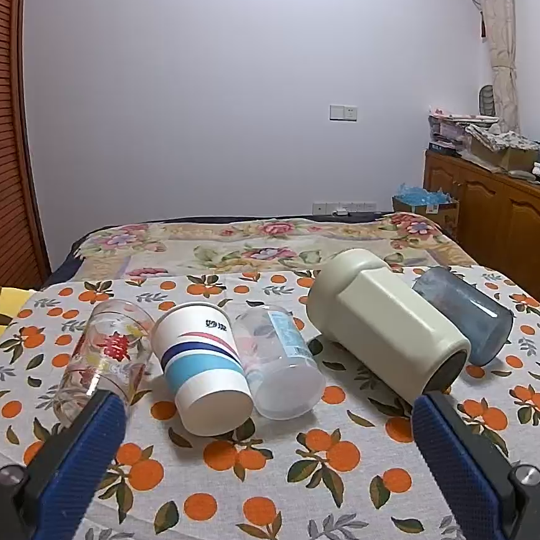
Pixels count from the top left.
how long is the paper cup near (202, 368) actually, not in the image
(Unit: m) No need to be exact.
Best guess, 0.10 meters.
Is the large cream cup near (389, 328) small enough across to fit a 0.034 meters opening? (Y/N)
N.
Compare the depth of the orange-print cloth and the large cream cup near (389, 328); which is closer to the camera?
The closer one is the orange-print cloth.
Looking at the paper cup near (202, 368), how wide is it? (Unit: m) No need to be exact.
About 0.05 meters across.
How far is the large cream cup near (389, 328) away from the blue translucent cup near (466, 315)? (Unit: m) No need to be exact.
approx 0.10 meters
